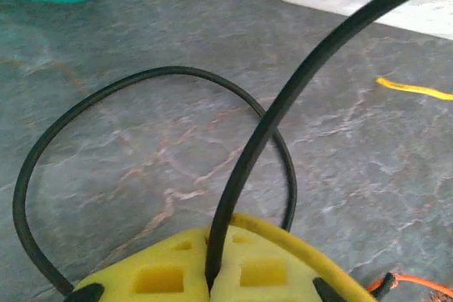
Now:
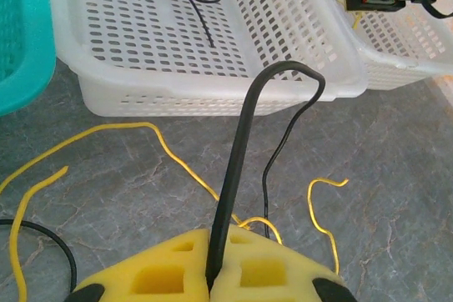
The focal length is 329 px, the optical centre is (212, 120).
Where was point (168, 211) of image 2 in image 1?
[367, 187]
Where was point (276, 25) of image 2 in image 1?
out of view
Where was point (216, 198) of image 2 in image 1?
[440, 182]
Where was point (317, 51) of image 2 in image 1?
out of view
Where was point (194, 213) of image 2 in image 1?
[406, 199]
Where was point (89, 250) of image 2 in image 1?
hidden
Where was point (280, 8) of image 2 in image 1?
out of view
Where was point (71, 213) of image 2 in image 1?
[220, 159]
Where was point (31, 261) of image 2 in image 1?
[151, 230]
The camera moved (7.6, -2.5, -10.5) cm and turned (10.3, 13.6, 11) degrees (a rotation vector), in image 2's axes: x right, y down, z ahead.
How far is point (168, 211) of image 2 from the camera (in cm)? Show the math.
Match in image 1: (367, 187)
Lens distortion: small
Without the rotation = (367, 187) rotated by (-10.3, -13.6, -11) degrees = (299, 220)
Shift in x = 299 - 168 = 131 px
Pixels from centre = 299 - 212 = 87 px
Depth = (focal length * move right - pixels from centre * move ahead) / shift = (329 * 7.6 - 87 * (-10.5)) / 131 = (2500.4 - (-913.5)) / 131 = 3413.9 / 131 = 26.1 cm
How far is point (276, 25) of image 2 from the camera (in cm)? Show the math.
Match in image 1: out of view, so can't triangulate
Depth: about 37.1 cm
